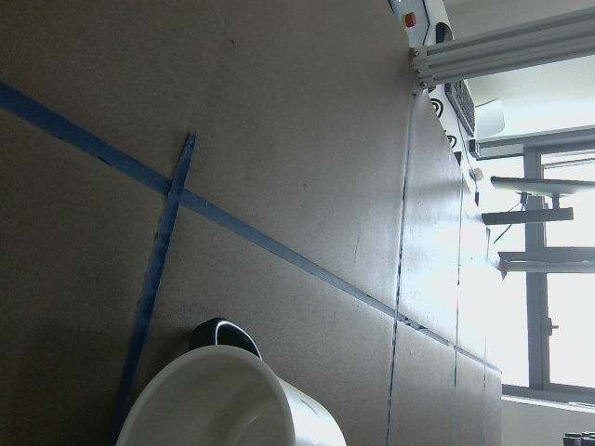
| camera depth of the point at (420, 242) | 67 cm |
| true distance the point at (420, 242) to the point at (371, 391) | 27 cm |
| depth of the point at (88, 330) | 20 cm |
| 3D distance between the point at (259, 310) and the point at (92, 371) | 13 cm |
| the point at (259, 310) depth from viewpoint | 31 cm |
| depth at the point at (92, 371) | 20 cm |
